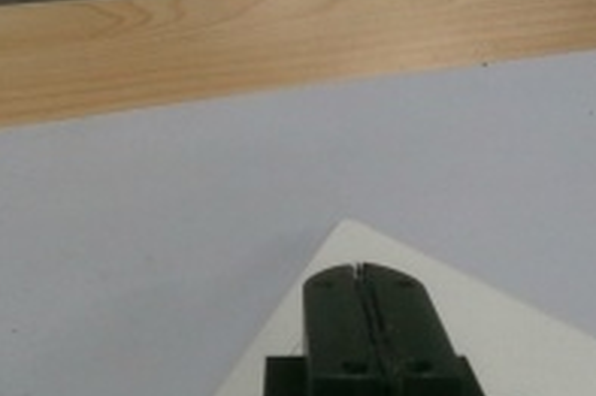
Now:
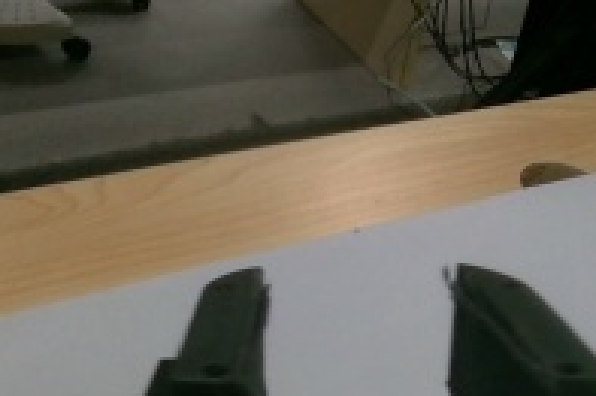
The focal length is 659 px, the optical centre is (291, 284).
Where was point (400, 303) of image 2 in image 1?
[539, 150]
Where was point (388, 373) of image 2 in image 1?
[528, 224]
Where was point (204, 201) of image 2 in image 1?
[296, 27]
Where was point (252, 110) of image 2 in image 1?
out of view
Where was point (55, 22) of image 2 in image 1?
out of view
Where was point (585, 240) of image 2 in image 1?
out of view
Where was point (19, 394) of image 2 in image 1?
[91, 206]
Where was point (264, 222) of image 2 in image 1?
[366, 56]
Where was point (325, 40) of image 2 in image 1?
out of view
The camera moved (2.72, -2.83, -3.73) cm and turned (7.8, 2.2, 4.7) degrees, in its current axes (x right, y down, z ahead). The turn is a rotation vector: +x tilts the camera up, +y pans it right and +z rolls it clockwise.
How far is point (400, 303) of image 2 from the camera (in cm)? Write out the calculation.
Same point in image 1: (539, 150)
Lens distortion: small
Corrected for the turn = (539, 150) rotated by (-7.8, -2.2, -4.7) degrees = (498, 224)
Shift in x = 498 - 400 = 98 px
Pixels from centre = 498 - 291 = 207 px
Depth = (focal length · move right - pixels from centre · move ahead) / shift = (659 · 2.72 - 207 · (-3.73)) / 98 = (1792.48 - (-772.11)) / 98 = 2564.59 / 98 = 26.2 cm
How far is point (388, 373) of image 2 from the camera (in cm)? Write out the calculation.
Same point in image 1: (528, 224)
Lens distortion: small
Corrected for the turn = (528, 224) rotated by (-7.8, -2.2, -4.7) degrees = (497, 296)
Shift in x = 497 - 388 = 109 px
Pixels from centre = 497 - 291 = 206 px
Depth = (focal length · move right - pixels from centre · move ahead) / shift = (659 · 2.72 - 206 · (-3.73)) / 109 = (1792.48 - (-768.38)) / 109 = 2560.86 / 109 = 23.5 cm
